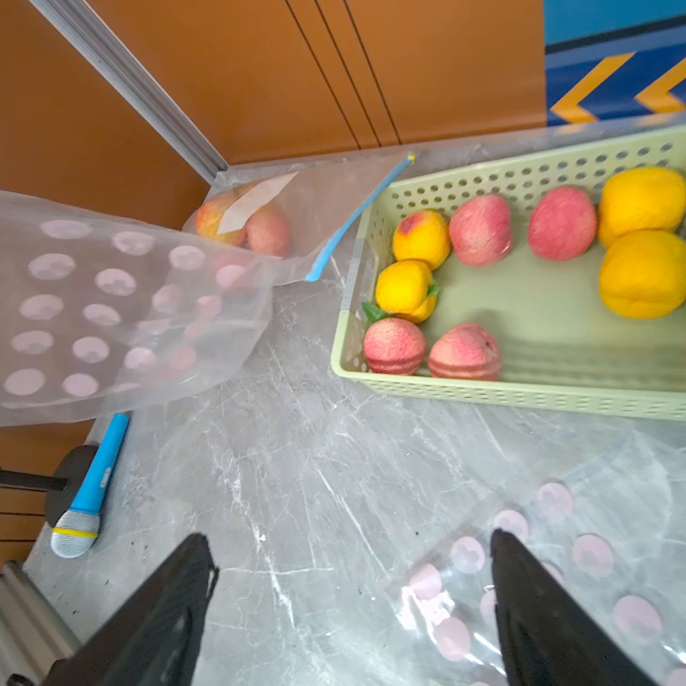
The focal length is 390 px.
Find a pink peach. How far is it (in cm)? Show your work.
Pixel: (481, 234)
Edge pixels: (450, 233), (510, 229)
Size in pixels = √((510 − 450)² + (233 − 229)²) = 60 px
True size ≈ 5.6 cm
Distance from the camera = focal length × true size / size in pixels = 390 × 5.6 / 60 = 36.4 cm
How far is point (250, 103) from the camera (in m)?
0.626
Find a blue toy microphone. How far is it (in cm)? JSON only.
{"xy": [80, 522], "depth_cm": 50.4}
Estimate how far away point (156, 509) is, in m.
0.503
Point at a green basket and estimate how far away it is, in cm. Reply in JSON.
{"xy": [583, 361], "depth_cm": 34.1}
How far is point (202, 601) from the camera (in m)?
0.093
